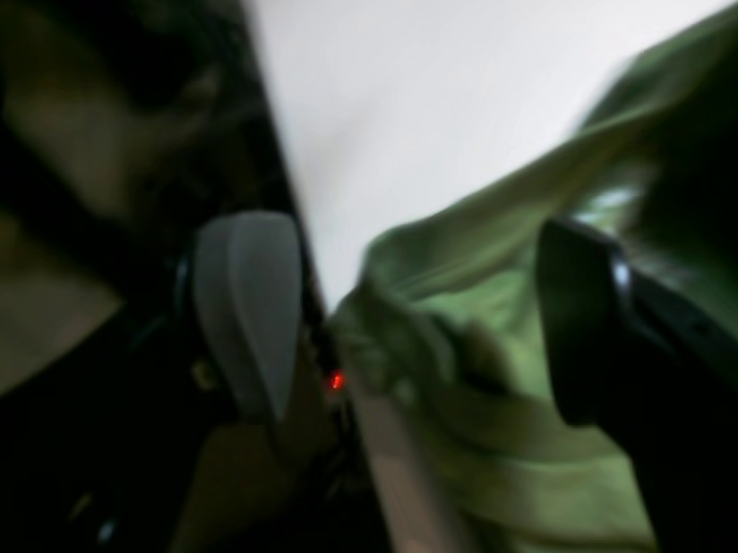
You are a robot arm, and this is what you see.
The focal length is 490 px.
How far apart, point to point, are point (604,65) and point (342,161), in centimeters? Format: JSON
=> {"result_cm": 10.6}
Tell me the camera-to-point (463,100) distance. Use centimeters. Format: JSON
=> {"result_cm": 18.7}
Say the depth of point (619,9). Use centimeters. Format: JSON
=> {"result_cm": 18.4}
